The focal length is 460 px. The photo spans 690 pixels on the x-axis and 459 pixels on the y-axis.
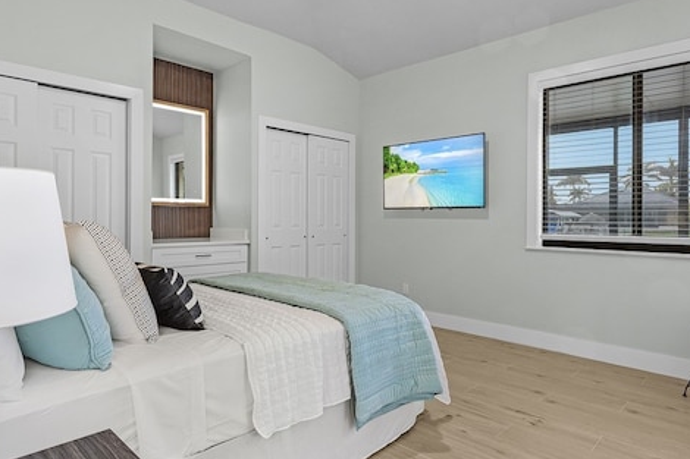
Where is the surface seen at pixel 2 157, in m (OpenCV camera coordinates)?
(-2.12, -0.45, 2.94)

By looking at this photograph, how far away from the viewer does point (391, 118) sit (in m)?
4.87

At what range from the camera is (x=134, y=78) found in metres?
3.48

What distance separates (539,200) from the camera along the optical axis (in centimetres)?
382

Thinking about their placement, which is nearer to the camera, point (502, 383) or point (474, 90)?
point (502, 383)

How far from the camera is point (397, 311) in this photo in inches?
85.1

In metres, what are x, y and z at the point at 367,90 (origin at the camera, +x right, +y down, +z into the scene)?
(0.26, -1.54, 5.11)

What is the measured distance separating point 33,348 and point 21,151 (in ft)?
6.98

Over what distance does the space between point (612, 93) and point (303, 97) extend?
2.72 metres

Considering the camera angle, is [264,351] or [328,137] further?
[328,137]

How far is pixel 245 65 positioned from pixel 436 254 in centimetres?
252

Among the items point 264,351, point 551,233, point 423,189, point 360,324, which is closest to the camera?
point 264,351

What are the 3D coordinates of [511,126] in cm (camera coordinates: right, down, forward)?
(144, -89, 396)

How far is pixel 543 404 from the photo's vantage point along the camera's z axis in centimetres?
267

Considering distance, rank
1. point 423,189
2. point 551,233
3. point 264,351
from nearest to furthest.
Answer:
point 264,351
point 551,233
point 423,189

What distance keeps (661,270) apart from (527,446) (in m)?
1.84

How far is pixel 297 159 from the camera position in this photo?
4.60m

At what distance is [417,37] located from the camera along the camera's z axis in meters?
4.24

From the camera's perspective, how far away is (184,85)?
4429 millimetres

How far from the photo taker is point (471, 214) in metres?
4.24

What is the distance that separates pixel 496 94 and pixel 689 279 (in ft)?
6.78

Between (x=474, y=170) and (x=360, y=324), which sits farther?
(x=474, y=170)

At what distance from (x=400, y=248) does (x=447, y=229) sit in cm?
60
